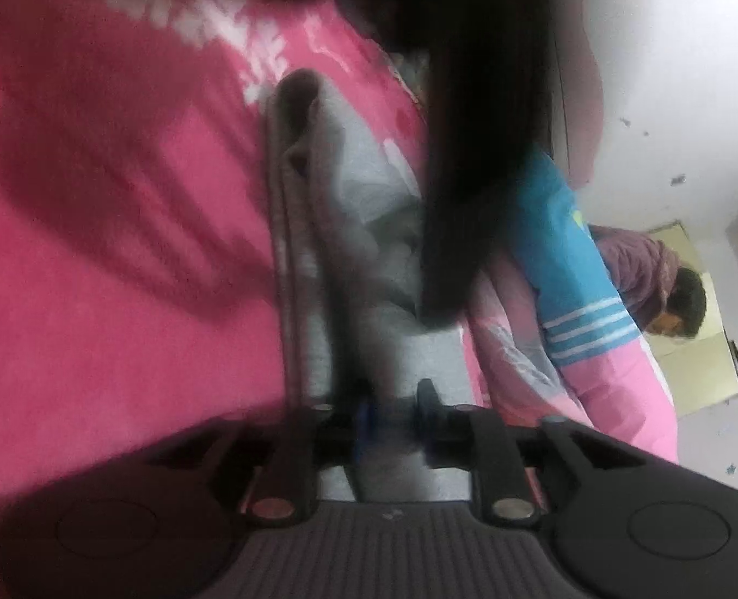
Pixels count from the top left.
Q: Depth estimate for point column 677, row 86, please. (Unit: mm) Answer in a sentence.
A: The distance between the lens and point column 677, row 86 is 1032 millimeters.
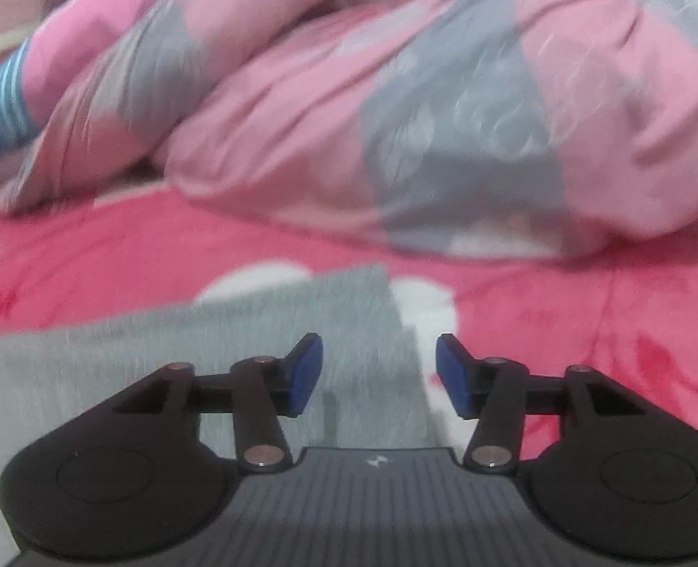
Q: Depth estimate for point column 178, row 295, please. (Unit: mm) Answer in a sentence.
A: The distance between the lens and point column 178, row 295 is 287 millimeters.
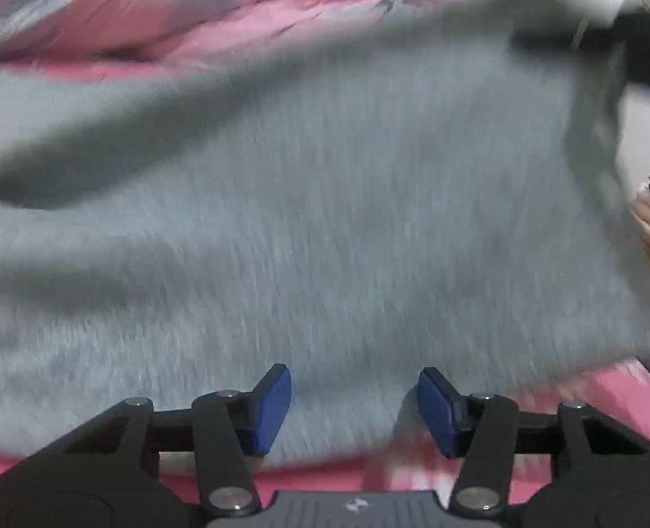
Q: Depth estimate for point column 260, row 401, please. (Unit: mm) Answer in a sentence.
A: The distance between the lens and point column 260, row 401 is 104 millimeters.
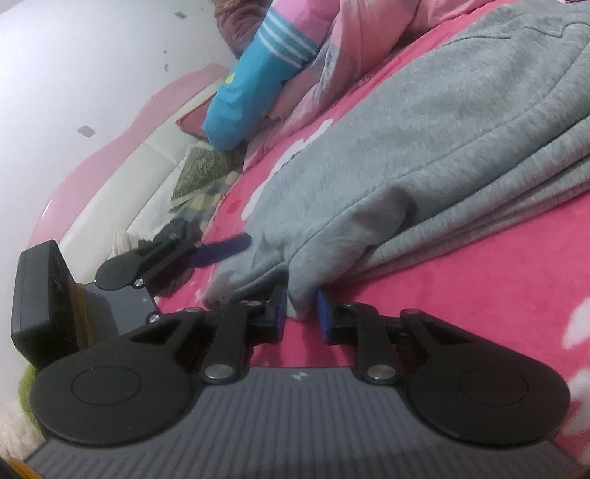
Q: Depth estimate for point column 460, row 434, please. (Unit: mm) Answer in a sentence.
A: The distance between the lens and point column 460, row 434 is 33 millimeters.
